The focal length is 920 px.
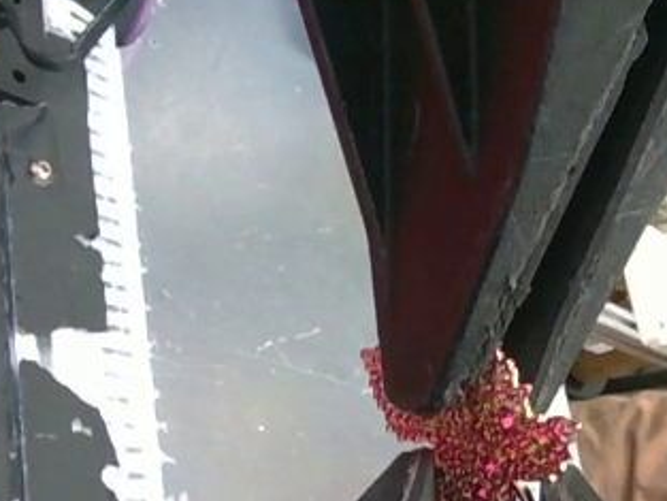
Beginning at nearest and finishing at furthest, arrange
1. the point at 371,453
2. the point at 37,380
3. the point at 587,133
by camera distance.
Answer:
1. the point at 587,133
2. the point at 37,380
3. the point at 371,453

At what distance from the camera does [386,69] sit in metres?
0.146

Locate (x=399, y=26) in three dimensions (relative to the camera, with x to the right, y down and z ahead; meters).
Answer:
(0.011, -0.034, 0.145)

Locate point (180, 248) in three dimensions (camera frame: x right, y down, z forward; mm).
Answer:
(-74, 0, 484)

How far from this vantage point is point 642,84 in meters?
0.119

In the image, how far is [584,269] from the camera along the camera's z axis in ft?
0.417

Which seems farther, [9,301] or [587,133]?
[9,301]

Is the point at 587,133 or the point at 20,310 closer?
the point at 587,133

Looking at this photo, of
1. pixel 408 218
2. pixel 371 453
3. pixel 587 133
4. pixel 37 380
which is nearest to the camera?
pixel 587 133

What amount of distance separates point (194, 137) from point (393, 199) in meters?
0.398

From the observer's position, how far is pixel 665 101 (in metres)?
0.119

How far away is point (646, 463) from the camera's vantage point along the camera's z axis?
3.330ft

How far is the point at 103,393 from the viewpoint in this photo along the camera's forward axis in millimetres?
412

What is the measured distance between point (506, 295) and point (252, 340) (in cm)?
38.1

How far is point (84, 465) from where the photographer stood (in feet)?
1.281

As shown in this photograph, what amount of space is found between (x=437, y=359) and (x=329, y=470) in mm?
392

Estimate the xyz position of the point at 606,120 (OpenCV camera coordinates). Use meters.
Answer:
(0.036, -0.017, 0.119)

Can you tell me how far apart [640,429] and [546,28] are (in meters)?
1.029

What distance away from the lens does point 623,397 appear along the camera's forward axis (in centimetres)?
110.6

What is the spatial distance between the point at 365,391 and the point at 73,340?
0.201 meters

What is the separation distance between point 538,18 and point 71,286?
0.340m

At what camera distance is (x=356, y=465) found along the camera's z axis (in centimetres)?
52.9

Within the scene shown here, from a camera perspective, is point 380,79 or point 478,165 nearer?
point 478,165
